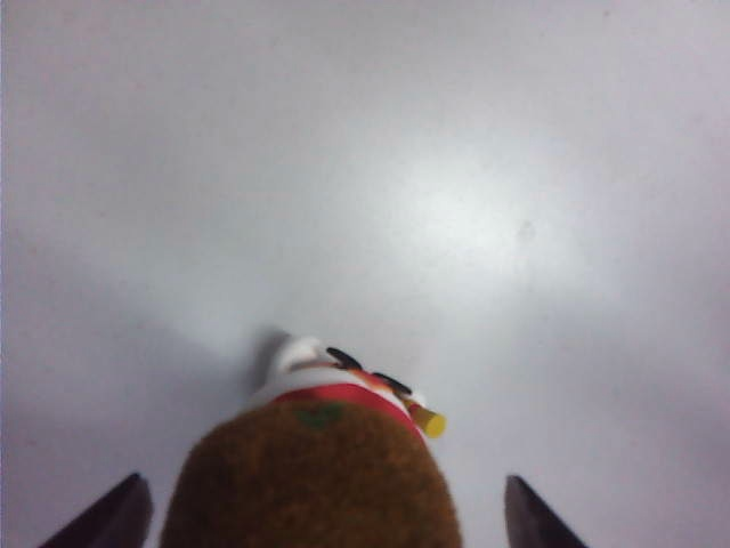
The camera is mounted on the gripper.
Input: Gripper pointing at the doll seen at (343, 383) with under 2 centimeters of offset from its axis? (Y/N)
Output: Y
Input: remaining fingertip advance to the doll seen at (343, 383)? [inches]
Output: The doll seen at (343, 383) is 1.5 inches ahead.
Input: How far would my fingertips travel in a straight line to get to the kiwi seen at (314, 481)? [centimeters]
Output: That's about 2.3 centimeters.
